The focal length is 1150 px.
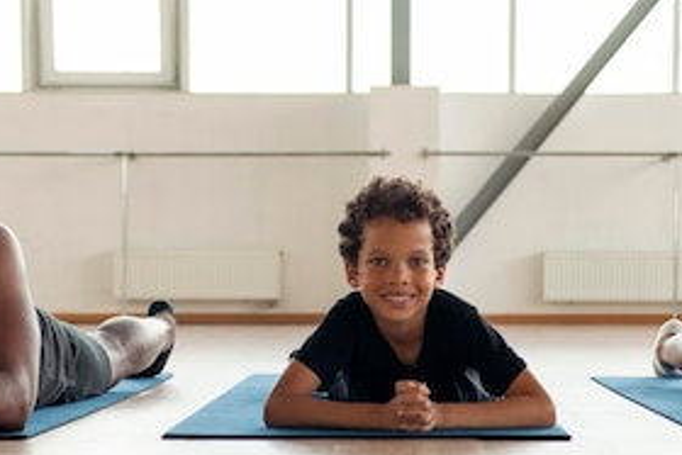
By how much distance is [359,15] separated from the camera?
673cm

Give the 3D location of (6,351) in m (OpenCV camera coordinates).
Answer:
(-0.61, 0.23, 2.11)

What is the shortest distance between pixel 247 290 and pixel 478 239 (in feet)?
4.40

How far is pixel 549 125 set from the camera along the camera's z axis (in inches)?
249

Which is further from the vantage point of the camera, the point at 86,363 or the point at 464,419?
the point at 86,363

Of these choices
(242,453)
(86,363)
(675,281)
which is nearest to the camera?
(242,453)

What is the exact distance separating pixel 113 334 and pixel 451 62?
3.87 m

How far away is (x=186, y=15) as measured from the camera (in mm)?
6735

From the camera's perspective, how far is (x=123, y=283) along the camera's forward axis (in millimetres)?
6385

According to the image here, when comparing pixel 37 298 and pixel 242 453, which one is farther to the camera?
pixel 37 298

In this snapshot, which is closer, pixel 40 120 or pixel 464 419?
pixel 464 419

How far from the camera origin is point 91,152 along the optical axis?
6.45 metres

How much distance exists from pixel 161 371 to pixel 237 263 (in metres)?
2.96

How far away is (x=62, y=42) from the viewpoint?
6824 millimetres

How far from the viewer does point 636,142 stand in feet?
21.4

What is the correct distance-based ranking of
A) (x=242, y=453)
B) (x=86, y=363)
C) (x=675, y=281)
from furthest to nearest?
(x=675, y=281) → (x=86, y=363) → (x=242, y=453)

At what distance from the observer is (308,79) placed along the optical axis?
266 inches

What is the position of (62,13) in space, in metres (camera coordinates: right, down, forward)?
(-1.61, -1.24, 6.81)

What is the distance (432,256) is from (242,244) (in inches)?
177

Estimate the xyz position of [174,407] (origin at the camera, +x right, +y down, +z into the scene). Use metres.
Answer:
(-0.40, 0.43, 2.74)

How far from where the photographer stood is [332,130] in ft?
21.7

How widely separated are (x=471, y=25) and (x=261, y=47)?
1220 millimetres

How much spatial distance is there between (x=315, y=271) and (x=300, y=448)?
4552mm
